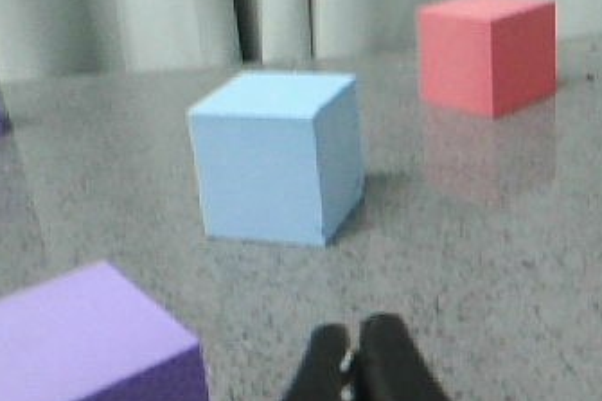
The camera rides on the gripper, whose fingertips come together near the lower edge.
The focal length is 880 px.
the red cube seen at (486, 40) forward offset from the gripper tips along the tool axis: 41 cm
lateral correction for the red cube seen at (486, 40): Right
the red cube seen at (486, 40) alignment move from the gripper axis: Right 7 cm and down 5 cm
